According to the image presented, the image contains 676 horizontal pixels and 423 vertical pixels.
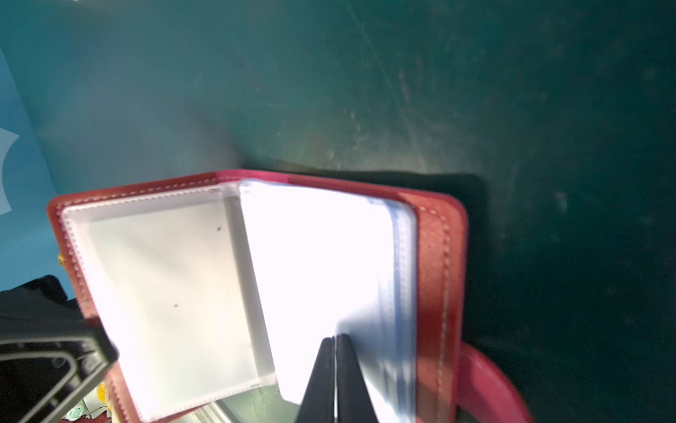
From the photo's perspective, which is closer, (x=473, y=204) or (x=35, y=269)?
(x=473, y=204)

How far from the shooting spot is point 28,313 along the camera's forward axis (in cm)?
9.8

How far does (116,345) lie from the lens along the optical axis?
3.86 inches

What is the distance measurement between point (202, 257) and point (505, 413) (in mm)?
106

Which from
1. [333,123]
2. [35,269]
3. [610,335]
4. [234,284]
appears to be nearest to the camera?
[610,335]

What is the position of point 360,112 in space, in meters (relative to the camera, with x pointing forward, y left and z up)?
(0.071, -0.006, 0.025)

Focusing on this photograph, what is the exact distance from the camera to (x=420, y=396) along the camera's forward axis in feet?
0.260

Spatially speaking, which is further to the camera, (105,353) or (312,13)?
(105,353)

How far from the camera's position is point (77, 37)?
17.4cm

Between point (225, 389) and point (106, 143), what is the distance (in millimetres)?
205

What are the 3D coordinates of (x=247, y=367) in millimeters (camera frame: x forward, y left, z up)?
(119, 42, -66)

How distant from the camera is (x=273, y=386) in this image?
0.161 metres

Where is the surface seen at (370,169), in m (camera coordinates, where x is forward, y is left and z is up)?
(0.075, -0.009, 0.011)

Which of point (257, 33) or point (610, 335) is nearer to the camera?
point (610, 335)

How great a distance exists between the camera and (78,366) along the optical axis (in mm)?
94

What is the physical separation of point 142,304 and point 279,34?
0.103 meters

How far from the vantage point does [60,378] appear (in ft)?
0.310

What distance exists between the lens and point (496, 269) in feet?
0.210

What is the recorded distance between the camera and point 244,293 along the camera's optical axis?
111 millimetres

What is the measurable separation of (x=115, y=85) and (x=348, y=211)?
0.599ft

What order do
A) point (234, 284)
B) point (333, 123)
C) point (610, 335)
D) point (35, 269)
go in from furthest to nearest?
point (35, 269), point (234, 284), point (333, 123), point (610, 335)

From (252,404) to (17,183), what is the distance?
1.931 feet

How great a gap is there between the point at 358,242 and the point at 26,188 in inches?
26.77
